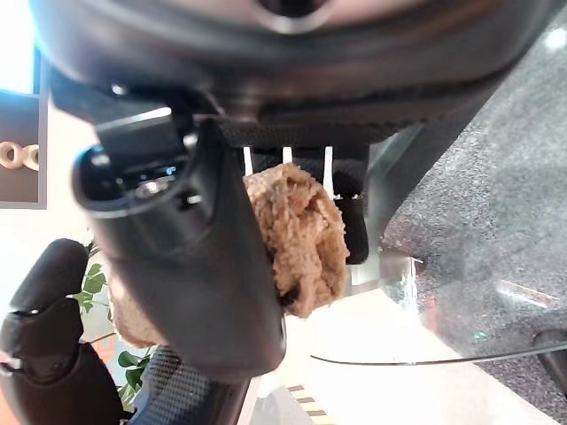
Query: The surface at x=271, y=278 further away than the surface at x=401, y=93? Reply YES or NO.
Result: YES
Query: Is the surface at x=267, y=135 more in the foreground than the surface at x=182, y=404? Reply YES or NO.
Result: YES
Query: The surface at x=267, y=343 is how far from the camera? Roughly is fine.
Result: Roughly 85 millimeters.
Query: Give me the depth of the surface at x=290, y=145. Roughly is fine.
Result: Looks like 90 millimeters.
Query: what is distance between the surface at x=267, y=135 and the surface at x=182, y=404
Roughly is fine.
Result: Just about 159 millimeters.
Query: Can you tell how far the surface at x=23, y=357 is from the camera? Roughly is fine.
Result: Looks like 128 millimeters.
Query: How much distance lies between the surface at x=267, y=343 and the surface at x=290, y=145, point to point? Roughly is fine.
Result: Around 65 millimeters, point to point.
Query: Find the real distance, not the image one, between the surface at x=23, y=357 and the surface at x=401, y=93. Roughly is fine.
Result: Looks like 189 millimeters.
